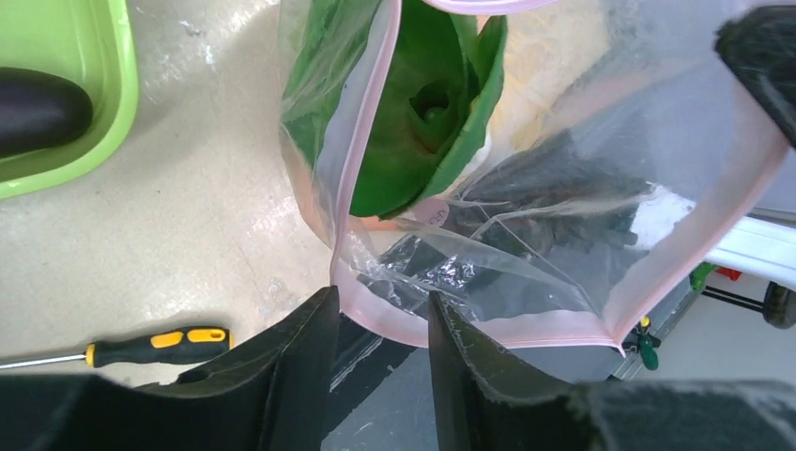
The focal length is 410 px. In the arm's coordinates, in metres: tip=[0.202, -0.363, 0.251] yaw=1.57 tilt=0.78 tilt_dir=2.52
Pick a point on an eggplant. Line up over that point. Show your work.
Eggplant: at (45, 103)
Where the gripper would land: (255, 198)
Offset right in the image ≈ -0.121 m
Offset up in the image ≈ 0.072 m
Image right, in the arm's axes = (cos(yaw), sin(yaw)) = (cos(1.57), sin(1.57)) = (0.001, 1.000)
Image up, in the arm's axes = (-sin(yaw), cos(yaw)) = (-1.000, 0.001)
Move = offset right × image right + offset up × image up = -0.121 × (0.001, 1.000) + 0.072 × (-1.000, 0.001) = (-0.072, -0.121) m
New position = tip + move = (0.202, -0.363) + (-0.072, -0.121) = (0.130, -0.484) m
Distance to move = √((-0.072)² + (-0.121)²) = 0.141 m
Lined up to begin with (within 0.02 m)? 0.141 ≥ 0.02, so no
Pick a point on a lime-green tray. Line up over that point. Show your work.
Lime-green tray: at (65, 37)
Where the gripper would land: (255, 198)
Offset right in the image ≈ -0.112 m
Offset up in the image ≈ 0.115 m
Image right, in the arm's axes = (cos(yaw), sin(yaw)) = (cos(1.57), sin(1.57)) = (0.001, 1.000)
Image up, in the arm's axes = (-sin(yaw), cos(yaw)) = (-1.000, 0.001)
Move = offset right × image right + offset up × image up = -0.112 × (0.001, 1.000) + 0.115 × (-1.000, 0.001) = (-0.115, -0.112) m
New position = tip + move = (0.202, -0.363) + (-0.115, -0.112) = (0.087, -0.475) m
Distance to move = √((-0.115)² + (-0.112)²) = 0.161 m
Lined up to begin with (within 0.02 m)? 0.161 ≥ 0.02, so no
